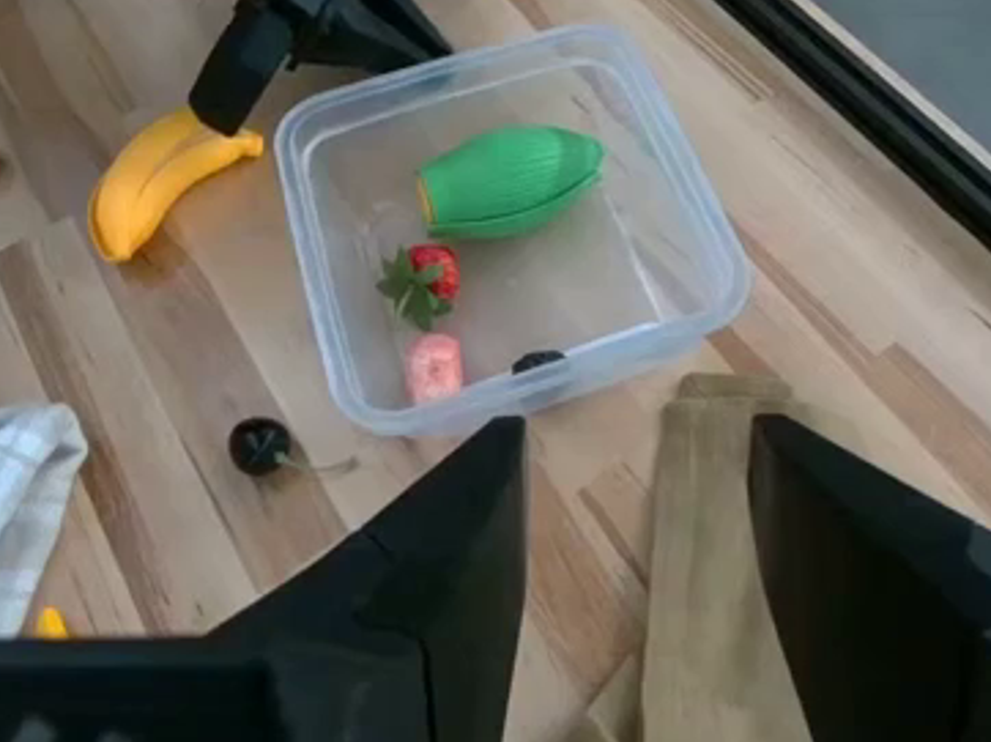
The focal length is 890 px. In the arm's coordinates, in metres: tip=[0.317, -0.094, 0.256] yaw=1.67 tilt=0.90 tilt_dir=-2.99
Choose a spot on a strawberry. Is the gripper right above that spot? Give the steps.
Strawberry: at (422, 280)
Where the gripper would land: (633, 705)
Gap right in the image ≈ -0.088 m
Gap up in the image ≈ 0.170 m
Image right, in the arm's axes = (cos(yaw), sin(yaw)) = (cos(1.67), sin(1.67)) = (-0.099, 0.995)
Image up, in the arm's axes = (-sin(yaw), cos(yaw)) = (-0.995, -0.099)
Move = gap right × image right + gap up × image up = -0.088 × (-0.099, 0.995) + 0.170 × (-0.995, -0.099) = (-0.160, -0.104) m
Goal = tip + move = (0.317, -0.094) + (-0.160, -0.104) = (0.157, -0.198) m
Distance to move = √((-0.160)² + (-0.104)²) = 0.191 m
Lined up (within 0.02 m)? 0.191 ≥ 0.02, so no
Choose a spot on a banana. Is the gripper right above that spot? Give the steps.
Banana: at (179, 149)
Where the gripper would land: (633, 705)
Gap right in the image ≈ -0.219 m
Gap up in the image ≈ 0.251 m
Image right, in the arm's axes = (cos(yaw), sin(yaw)) = (cos(1.67), sin(1.67)) = (-0.099, 0.995)
Image up, in the arm's axes = (-sin(yaw), cos(yaw)) = (-0.995, -0.099)
Move = gap right × image right + gap up × image up = -0.219 × (-0.099, 0.995) + 0.251 × (-0.995, -0.099) = (-0.228, -0.243) m
Goal = tip + move = (0.317, -0.094) + (-0.228, -0.243) = (0.089, -0.337) m
Distance to move = √((-0.228)² + (-0.243)²) = 0.333 m
Lined up (within 0.02 m)? 0.333 ≥ 0.02, so no
